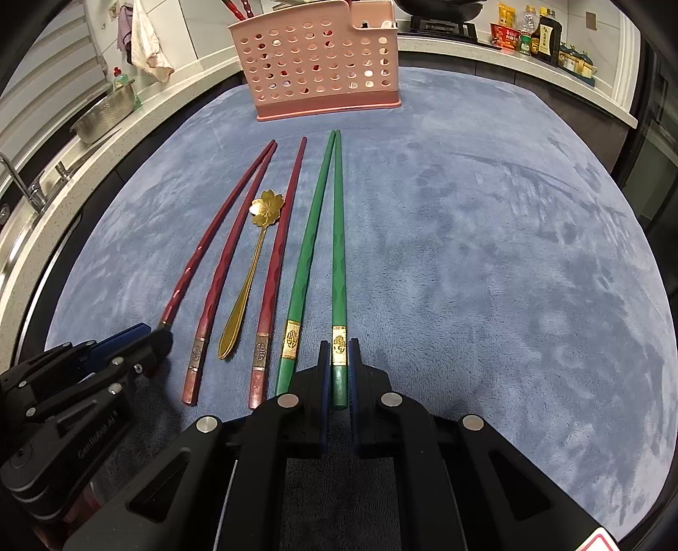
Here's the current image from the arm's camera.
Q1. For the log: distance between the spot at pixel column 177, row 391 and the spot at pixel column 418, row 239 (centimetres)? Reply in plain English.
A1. Straight-line distance, the spot at pixel column 177, row 391 to the spot at pixel column 418, row 239: 17.2 cm.

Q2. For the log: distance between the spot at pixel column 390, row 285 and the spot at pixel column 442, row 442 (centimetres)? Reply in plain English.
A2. Straight-line distance, the spot at pixel column 390, row 285 to the spot at pixel column 442, row 442: 8.9 cm.

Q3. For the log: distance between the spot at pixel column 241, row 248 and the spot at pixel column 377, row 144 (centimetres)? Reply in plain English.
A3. Straight-line distance, the spot at pixel column 241, row 248 to the spot at pixel column 377, row 144: 15.1 cm.

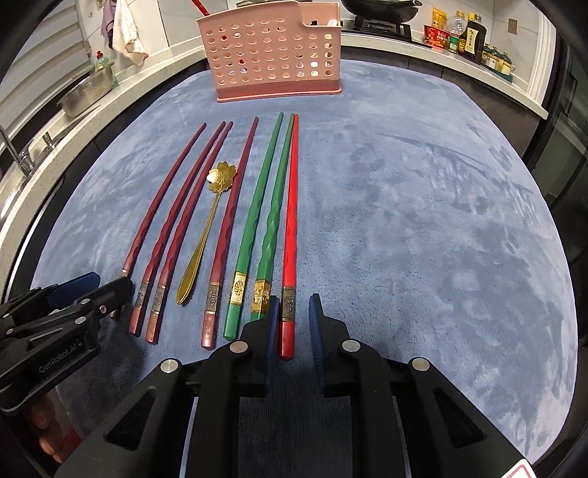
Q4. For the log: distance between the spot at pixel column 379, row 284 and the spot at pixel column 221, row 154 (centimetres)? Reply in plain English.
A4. Straight-line distance, the spot at pixel column 379, row 284 to the spot at pixel column 221, row 154: 18.3 cm.

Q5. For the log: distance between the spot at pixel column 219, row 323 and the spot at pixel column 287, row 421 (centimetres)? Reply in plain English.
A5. Straight-line distance, the spot at pixel column 219, row 323 to the spot at pixel column 287, row 421: 6.7 cm.

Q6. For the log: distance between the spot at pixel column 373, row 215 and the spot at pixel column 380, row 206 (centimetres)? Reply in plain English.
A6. Straight-line distance, the spot at pixel column 373, row 215 to the spot at pixel column 380, row 206: 1.1 cm.

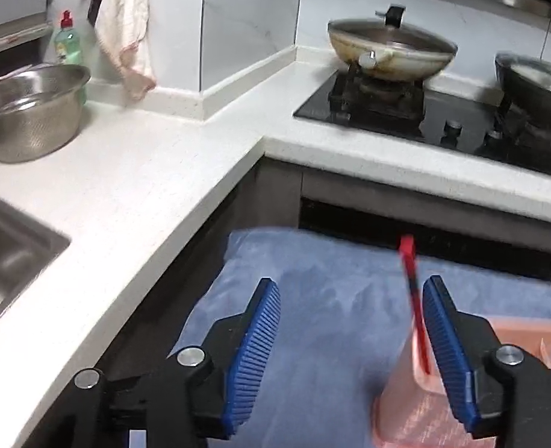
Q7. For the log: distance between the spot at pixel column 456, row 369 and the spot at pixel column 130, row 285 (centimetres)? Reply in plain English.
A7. Straight-line distance, the spot at pixel column 456, row 369 to the spot at pixel column 130, row 285: 37.0 cm.

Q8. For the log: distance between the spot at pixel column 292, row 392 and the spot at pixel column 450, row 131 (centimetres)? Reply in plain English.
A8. Straight-line distance, the spot at pixel column 292, row 392 to the spot at pixel column 450, row 131: 60.1 cm.

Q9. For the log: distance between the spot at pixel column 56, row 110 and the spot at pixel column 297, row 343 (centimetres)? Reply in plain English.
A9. Straight-line distance, the spot at pixel column 56, row 110 to the spot at pixel column 297, row 343: 53.6 cm.

